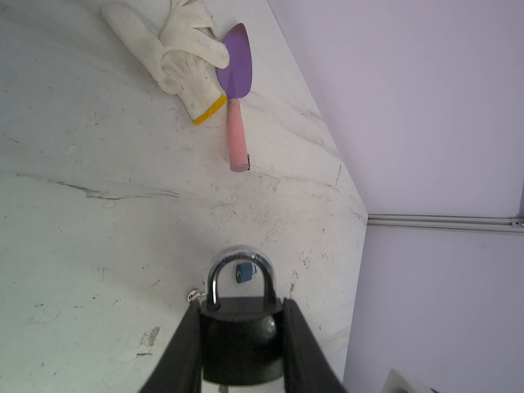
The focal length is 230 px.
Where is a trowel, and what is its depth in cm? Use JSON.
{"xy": [234, 77], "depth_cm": 35.5}
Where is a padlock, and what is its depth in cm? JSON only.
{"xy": [241, 321], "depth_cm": 8.1}
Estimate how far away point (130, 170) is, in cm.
24.4
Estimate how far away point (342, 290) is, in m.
0.625
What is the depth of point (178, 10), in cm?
28.0
